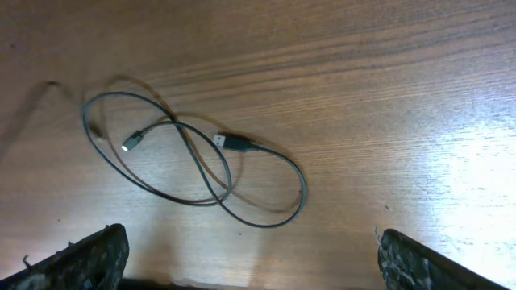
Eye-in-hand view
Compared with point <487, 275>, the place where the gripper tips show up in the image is higher.
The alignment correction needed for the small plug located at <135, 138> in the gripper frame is 148 mm left and 53 mm down.
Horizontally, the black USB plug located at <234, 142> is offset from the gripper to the left.
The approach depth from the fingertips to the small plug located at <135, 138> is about 218 mm.
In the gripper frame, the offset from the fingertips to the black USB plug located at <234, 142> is 24 mm left, 41 mm down and 179 mm forward.
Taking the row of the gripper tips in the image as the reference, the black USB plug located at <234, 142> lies above it.
